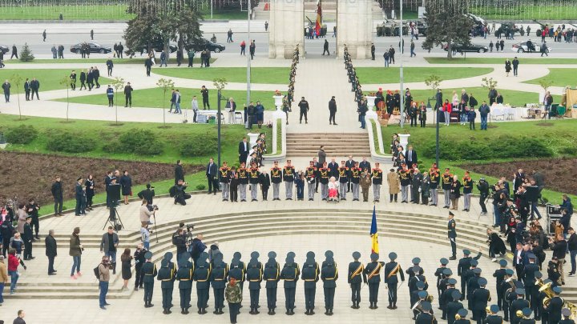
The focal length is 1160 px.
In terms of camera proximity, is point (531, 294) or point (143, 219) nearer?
point (531, 294)

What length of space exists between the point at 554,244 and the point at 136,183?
63.9ft

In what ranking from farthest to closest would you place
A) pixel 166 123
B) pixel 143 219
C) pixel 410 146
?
pixel 166 123 > pixel 410 146 > pixel 143 219

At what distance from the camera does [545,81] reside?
190 feet

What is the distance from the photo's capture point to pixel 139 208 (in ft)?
142

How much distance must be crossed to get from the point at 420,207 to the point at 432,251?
12.1ft

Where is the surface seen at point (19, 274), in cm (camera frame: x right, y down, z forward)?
(-839, 350, 3625)

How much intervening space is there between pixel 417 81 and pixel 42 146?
25.6m

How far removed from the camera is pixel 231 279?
32156 millimetres

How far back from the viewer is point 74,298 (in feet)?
114

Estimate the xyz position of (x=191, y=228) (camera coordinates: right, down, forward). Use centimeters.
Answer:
(-317, 216, 3778)

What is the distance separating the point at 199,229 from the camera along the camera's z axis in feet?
134

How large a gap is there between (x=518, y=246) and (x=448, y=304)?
516 cm

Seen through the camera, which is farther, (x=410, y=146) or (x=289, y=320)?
(x=410, y=146)

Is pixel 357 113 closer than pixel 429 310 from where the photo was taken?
No

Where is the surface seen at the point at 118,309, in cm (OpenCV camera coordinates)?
(-498, 431, 3397)

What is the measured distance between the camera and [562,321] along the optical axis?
2858 centimetres

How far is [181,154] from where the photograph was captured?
52.2 m

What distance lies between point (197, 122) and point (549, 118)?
17291 mm

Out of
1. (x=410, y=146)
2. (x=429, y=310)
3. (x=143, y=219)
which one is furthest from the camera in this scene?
(x=410, y=146)

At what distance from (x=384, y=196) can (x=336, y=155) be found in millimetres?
6253

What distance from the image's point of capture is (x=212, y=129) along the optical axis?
54.4 meters

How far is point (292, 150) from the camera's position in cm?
5053
